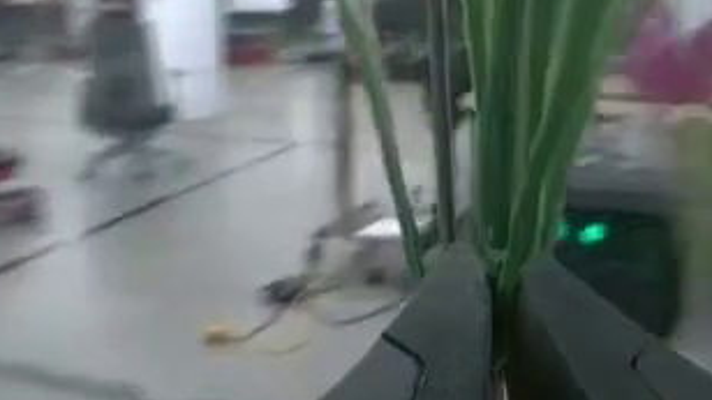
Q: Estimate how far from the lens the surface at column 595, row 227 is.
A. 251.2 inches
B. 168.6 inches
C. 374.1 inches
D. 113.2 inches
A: D. 113.2 inches
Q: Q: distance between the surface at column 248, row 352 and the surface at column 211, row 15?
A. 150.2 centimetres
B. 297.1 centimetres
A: B. 297.1 centimetres
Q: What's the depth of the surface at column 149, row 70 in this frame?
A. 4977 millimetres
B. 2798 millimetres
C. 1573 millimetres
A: A. 4977 millimetres
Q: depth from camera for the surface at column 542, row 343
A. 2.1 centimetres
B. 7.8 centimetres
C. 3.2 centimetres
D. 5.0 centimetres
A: B. 7.8 centimetres
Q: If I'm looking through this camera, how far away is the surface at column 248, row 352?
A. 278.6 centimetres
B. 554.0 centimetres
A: A. 278.6 centimetres
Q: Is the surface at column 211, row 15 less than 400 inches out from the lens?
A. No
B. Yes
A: B. Yes
